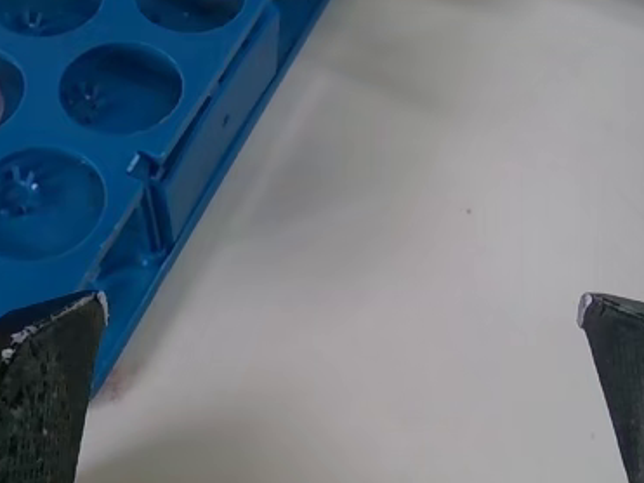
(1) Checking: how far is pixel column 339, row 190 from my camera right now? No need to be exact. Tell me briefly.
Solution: Roughly 21 cm.
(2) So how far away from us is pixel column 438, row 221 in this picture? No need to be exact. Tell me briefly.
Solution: Roughly 21 cm.
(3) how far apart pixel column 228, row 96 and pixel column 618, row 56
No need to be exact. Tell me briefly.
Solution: About 15 cm apart.
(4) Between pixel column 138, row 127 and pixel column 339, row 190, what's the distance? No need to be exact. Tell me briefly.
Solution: Just about 7 cm.
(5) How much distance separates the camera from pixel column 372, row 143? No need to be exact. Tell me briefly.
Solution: It's about 22 cm away.
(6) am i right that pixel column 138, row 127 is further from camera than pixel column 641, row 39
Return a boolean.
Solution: False
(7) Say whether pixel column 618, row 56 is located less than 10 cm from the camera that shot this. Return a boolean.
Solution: False
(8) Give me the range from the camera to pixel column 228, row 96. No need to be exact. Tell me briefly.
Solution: 18 cm or so.
